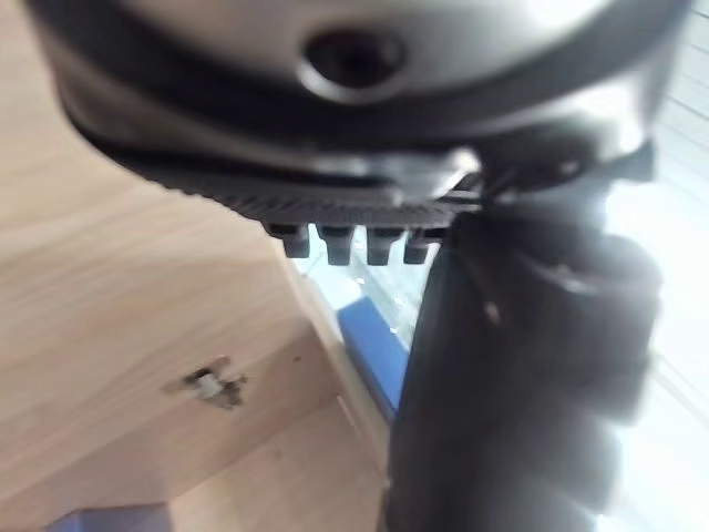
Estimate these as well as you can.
Estimate the distance between the camera and the point at <211, 384>. (Unit: cm) Return JSON.

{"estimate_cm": 32.4}

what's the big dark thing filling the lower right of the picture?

a black gripper finger, out of focus

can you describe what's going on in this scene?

a black and silver gripper fills the top and right of a blurry close-up. on the left is light wood with a rough, damaged-looking spot in it, and a blue object sits past the wood's edge. the right side is very bright and white.

How far away from the viewer does the point at <316, 337> sit, in cm? Return JSON.

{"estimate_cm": 35.6}

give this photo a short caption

robot gripper over a wooden surface

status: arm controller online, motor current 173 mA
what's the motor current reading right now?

the motor current is 173 mA.

